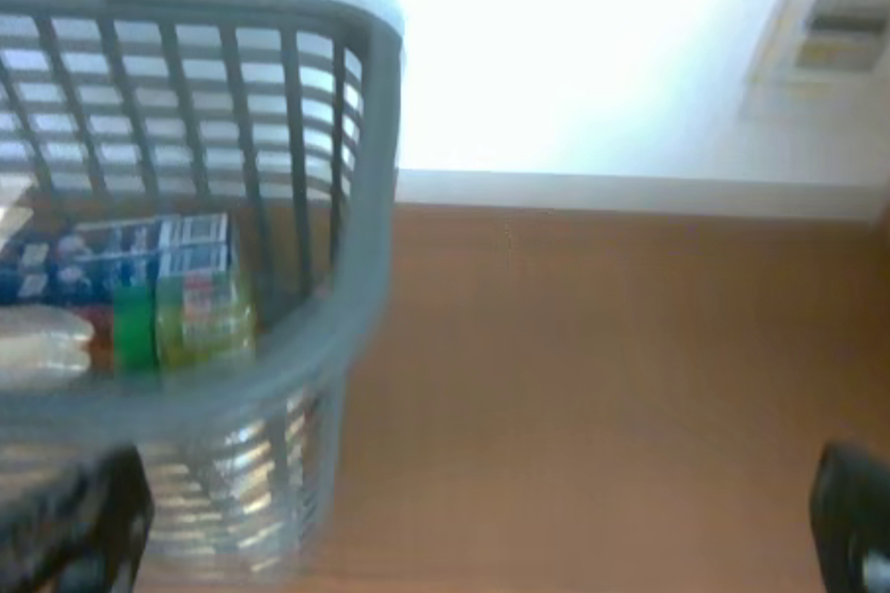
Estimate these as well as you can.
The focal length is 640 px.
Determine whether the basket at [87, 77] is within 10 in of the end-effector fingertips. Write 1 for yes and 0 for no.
0

